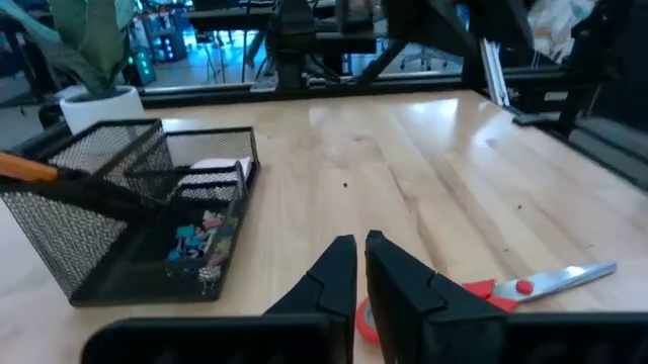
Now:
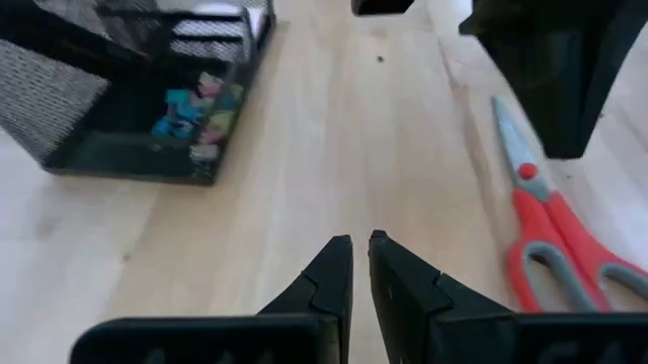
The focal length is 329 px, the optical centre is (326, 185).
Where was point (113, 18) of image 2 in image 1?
[137, 177]
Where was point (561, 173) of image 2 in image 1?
[498, 249]
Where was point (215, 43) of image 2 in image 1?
[216, 188]
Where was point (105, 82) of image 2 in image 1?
[126, 226]
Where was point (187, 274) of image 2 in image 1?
out of view
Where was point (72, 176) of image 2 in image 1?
[94, 307]
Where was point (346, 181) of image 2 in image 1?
hidden
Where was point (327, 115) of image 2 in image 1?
[308, 232]
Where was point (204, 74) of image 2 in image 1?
[206, 212]
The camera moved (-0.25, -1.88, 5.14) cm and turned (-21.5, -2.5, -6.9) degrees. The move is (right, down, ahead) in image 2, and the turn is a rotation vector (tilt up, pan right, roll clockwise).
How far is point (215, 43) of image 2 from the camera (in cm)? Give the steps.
Same point in image 1: (216, 188)
Lens distortion: small
Corrected for the turn = (216, 188) rotated by (21.5, 2.5, 6.9) degrees = (232, 46)
Parallax in x = 232 - 215 = 17 px
Pixels from centre = 232 - 326 = -94 px
Depth = (focal length * move right - pixels from centre * move ahead) / parallax = (329 * (-0.25) - (-94) * 5.14) / 17 = (-82.25 - (-483.16)) / 17 = 400.91 / 17 = 23.6 cm
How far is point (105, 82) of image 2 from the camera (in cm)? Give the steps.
Same point in image 1: (126, 226)
Lens distortion: small
Corrected for the turn = (126, 226) rotated by (21.5, 2.5, 6.9) degrees = (142, 77)
Parallax in x = 142 - 105 = 37 px
Pixels from centre = 142 - 326 = -184 px
Depth = (focal length * move right - pixels from centre * move ahead) / parallax = (329 * (-0.25) - (-184) * 5.14) / 37 = (-82.25 - (-945.76)) / 37 = 863.51 / 37 = 23.3 cm
